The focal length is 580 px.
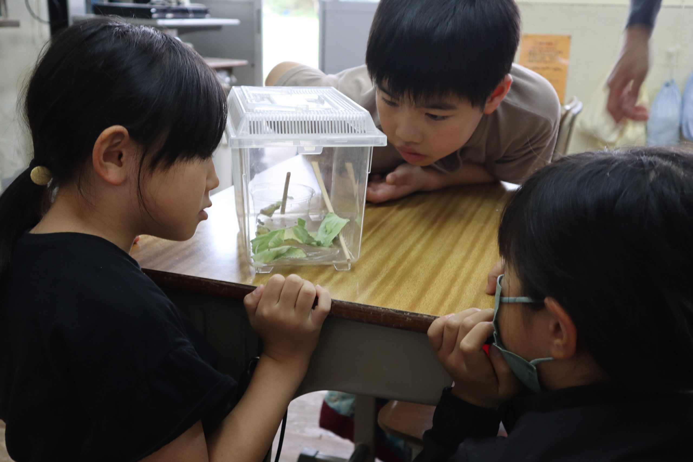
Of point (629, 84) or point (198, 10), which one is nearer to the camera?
point (629, 84)

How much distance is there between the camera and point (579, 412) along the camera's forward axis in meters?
0.58

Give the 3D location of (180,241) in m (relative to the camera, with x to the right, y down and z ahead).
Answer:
(-0.24, 0.01, 0.82)

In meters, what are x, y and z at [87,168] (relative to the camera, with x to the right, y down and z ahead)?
(-0.30, -0.07, 0.68)

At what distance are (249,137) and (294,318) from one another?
0.80 ft

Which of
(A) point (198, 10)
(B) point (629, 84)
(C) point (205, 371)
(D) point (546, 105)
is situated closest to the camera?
(C) point (205, 371)

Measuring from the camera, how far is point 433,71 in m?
1.04

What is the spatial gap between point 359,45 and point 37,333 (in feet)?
9.23

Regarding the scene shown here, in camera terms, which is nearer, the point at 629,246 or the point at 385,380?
the point at 629,246

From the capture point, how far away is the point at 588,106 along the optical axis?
294 cm

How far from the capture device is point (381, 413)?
109 cm

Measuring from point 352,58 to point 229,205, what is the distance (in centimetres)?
224

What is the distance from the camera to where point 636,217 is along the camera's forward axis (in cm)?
52

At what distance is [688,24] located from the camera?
271 centimetres

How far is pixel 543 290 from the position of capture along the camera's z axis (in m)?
0.59

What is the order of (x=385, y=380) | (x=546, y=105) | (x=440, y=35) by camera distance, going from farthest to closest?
(x=546, y=105) > (x=440, y=35) > (x=385, y=380)

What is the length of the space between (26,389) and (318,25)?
2.92m

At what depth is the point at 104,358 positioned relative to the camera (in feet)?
1.94

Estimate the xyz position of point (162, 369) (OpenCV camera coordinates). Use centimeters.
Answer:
(-19, 15, 61)

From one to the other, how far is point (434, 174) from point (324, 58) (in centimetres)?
215

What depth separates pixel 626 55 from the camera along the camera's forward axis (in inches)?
56.0

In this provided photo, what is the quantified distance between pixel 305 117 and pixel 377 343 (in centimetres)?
32

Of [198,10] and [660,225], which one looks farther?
[198,10]
